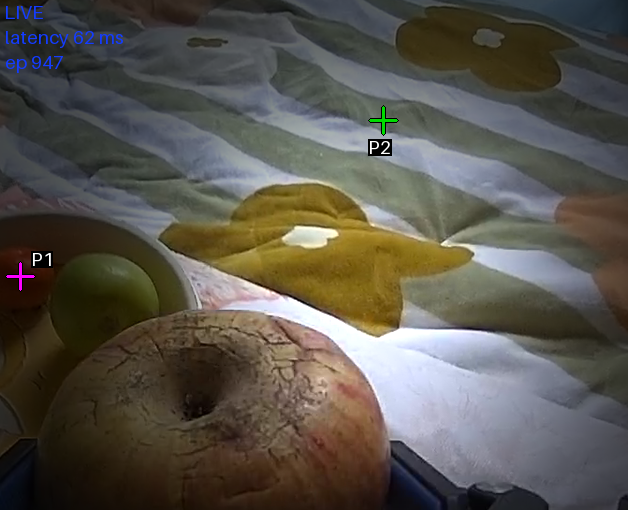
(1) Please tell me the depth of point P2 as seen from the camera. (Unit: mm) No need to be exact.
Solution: ~900 mm
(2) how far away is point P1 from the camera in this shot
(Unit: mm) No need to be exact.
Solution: ~348 mm
